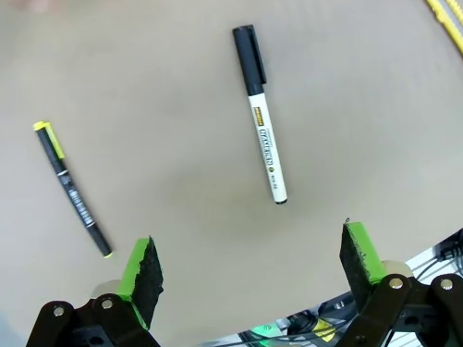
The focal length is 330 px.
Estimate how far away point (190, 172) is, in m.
0.262
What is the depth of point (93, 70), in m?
0.249
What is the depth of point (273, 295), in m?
0.283
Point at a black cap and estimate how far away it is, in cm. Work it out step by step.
Position in the image: (245, 39)
Endpoints: (242, 26), (258, 93)
Apparent size = sqrt((258 - 242)**2 + (93 - 26)**2) = 69 px
Physical size ~ 5.0 cm
Distance from the camera = focal length * physical size / apparent size = 330 * 5.0 / 69 = 23.9 cm
